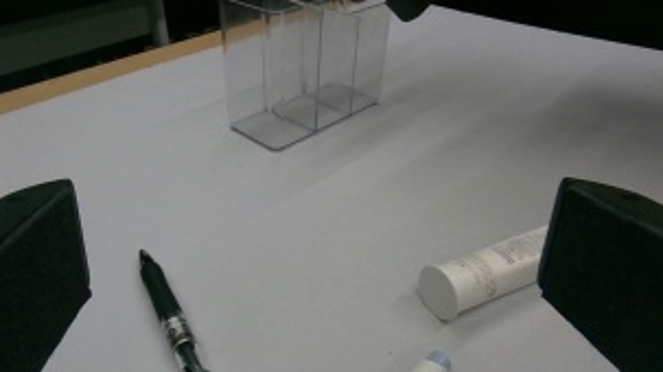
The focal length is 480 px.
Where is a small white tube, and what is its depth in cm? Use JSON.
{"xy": [462, 283], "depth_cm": 21.6}
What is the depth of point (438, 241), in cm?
27.5
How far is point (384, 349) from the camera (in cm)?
21.7
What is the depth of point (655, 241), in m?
0.067
